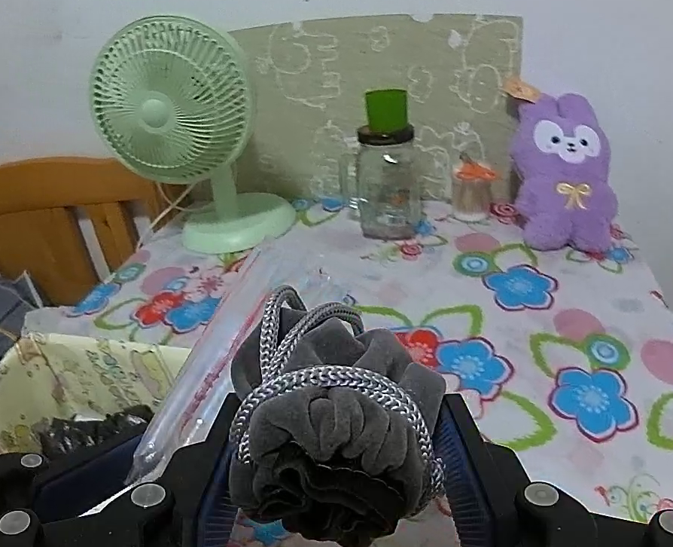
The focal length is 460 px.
Query: i need the depth for the spot at 159,105
No need to be exact.
Result: 47 centimeters.
Query: What's the camera depth reading for the spot at 63,175? No need to be exact.
Result: 81 centimeters.
Query: Given 17 centimeters, is the spot at 457,371 nearer the camera than that?
Result: No.
Query: What is the distance between the camera and the spot at 501,184? No need to be exact.
Result: 67 centimeters.
Query: Which is farther away in this picture, the spot at 421,325 or the spot at 438,545?
Result: The spot at 421,325.
Query: Depth of the spot at 544,19 from the viewer? No need to be exact.
Result: 53 centimeters.
